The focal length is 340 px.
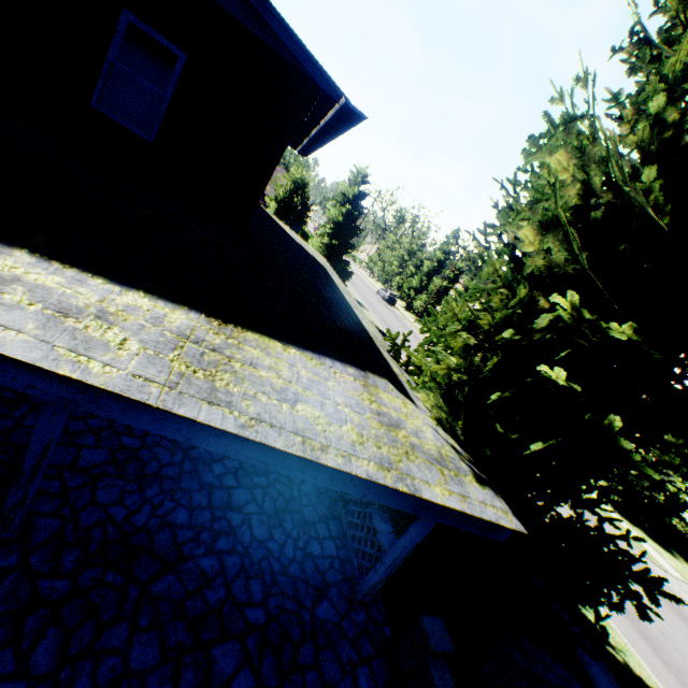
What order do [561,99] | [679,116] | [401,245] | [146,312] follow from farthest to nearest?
[401,245], [561,99], [679,116], [146,312]

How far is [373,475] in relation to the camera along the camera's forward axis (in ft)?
12.9

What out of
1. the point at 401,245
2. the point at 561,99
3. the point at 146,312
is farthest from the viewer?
the point at 401,245

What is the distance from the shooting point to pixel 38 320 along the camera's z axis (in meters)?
2.92

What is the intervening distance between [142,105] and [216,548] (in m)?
16.5

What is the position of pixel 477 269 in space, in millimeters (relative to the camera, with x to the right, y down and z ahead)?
(2688, -1501, 6910)

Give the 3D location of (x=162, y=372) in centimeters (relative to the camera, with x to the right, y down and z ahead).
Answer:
(-173, 27, 328)

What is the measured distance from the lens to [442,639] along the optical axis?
16.5 ft

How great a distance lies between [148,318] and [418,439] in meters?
3.87

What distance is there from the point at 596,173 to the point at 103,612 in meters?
8.43

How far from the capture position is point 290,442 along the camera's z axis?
11.7 feet

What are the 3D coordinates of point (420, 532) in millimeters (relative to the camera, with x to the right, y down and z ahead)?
(1230, 3019, 5504)

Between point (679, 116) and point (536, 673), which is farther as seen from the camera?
point (536, 673)

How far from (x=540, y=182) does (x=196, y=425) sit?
6.81 m

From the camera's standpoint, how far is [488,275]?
5.71 m

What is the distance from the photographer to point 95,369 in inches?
114

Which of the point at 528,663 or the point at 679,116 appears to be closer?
the point at 679,116

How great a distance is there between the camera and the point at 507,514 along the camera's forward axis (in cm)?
498

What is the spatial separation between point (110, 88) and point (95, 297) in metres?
15.3

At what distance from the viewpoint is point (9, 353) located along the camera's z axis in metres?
2.59

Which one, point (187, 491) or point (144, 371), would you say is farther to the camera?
point (187, 491)

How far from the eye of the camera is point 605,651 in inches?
336

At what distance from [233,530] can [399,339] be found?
2592 cm
